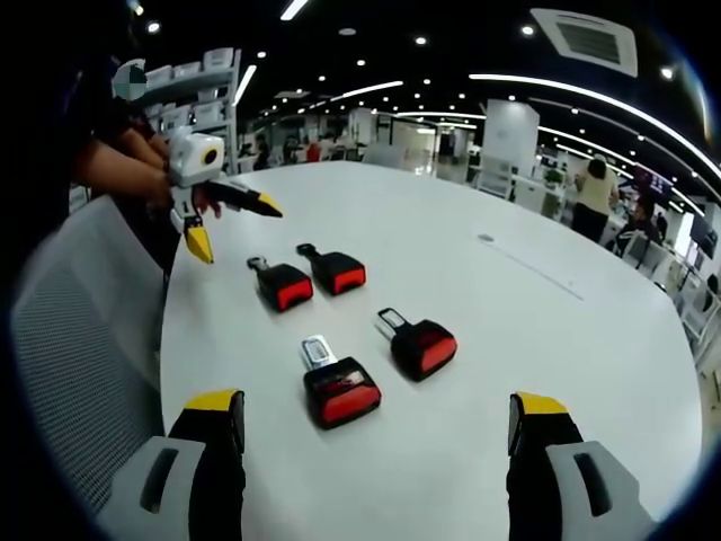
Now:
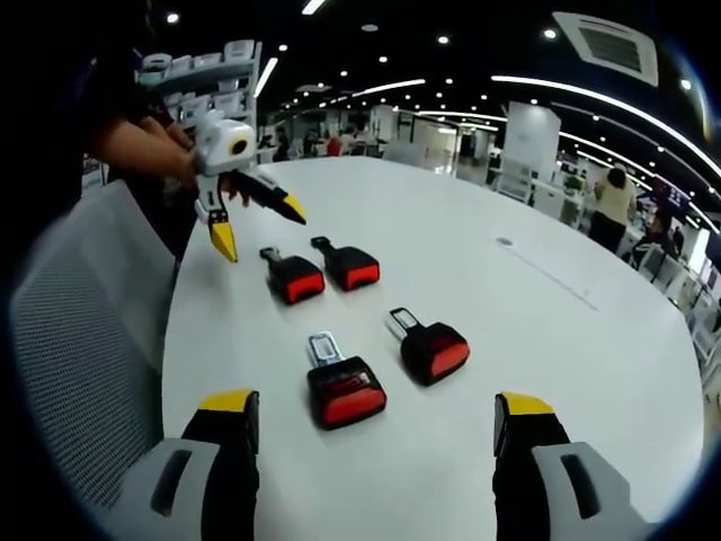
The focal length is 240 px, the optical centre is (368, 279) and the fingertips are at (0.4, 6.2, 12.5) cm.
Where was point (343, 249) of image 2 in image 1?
[328, 255]
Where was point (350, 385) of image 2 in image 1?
[345, 384]
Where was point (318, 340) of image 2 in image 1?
[311, 344]
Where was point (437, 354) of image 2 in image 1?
[426, 350]
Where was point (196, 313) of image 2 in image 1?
[189, 325]
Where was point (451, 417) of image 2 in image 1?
[444, 410]
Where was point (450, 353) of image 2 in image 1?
[438, 348]
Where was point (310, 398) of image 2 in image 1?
[307, 399]
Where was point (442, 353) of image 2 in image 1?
[430, 349]
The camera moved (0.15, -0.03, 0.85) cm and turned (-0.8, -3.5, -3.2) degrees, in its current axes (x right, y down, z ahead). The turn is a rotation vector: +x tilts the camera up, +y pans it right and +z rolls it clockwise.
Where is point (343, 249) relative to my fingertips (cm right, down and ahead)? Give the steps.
Match in image 1: (328, 255)
Lens distortion: small
Without the rotation = (328, 255) rotated by (0.8, 3.5, 3.2) degrees = (344, 250)
Shift in x = 344 - 343 = 1 px, too small to triangulate
Depth ~ 32.0 cm
Right of the camera ~ -3.5 cm
Down from the camera ~ -4.1 cm
From the fingertips = (right, down, depth) - fingertips = (-3.5, -4.1, 32.0) - (0.4, 6.2, 12.5) = (-3.9, -10.3, 19.5) cm
Between the fingers? no
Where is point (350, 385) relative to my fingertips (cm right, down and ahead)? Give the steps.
Match in image 1: (345, 384)
Lens distortion: small
Without the rotation = (345, 384) rotated by (0.8, 3.5, 3.2) degrees = (354, 379)
Shift in y = 379 - 385 = -6 px, too small to triangulate
Depth ~ 15.5 cm
Right of the camera ~ -1.3 cm
Down from the camera ~ 7.3 cm
From the fingertips = (right, down, depth) - fingertips = (-1.3, 7.3, 15.5) - (0.4, 6.2, 12.5) = (-1.7, 1.1, 3.0) cm
Between the fingers? no
